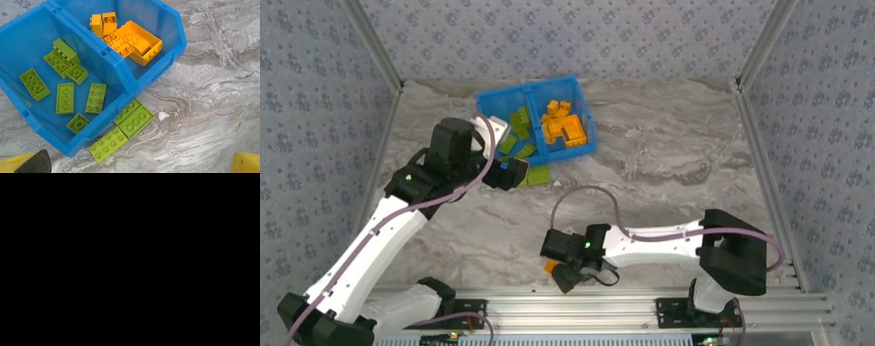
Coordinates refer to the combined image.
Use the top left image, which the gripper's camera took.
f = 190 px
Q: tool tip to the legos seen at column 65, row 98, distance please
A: 31.3 cm
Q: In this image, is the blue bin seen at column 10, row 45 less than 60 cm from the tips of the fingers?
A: yes
